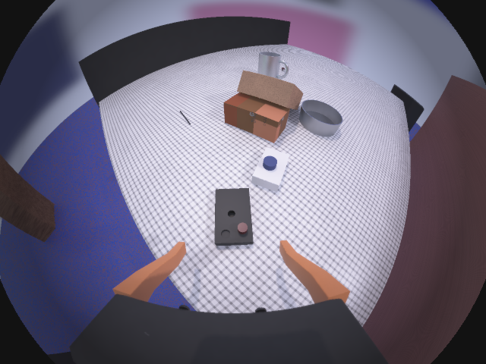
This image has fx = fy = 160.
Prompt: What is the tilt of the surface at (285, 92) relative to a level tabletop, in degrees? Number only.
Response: 62

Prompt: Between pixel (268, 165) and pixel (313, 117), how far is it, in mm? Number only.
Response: 164

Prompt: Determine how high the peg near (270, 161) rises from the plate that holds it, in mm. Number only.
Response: 10

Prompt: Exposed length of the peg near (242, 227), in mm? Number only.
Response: 10

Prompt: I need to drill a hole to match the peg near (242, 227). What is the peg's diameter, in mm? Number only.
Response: 12

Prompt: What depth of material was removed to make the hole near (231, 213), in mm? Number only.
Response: 9

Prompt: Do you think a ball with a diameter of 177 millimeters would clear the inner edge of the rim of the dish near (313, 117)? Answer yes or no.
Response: no

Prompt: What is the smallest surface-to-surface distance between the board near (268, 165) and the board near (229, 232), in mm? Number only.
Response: 18

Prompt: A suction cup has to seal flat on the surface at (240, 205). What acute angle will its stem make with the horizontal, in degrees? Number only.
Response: 90

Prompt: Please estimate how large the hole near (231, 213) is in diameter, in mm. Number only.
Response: 10

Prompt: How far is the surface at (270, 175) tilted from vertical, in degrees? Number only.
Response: 90

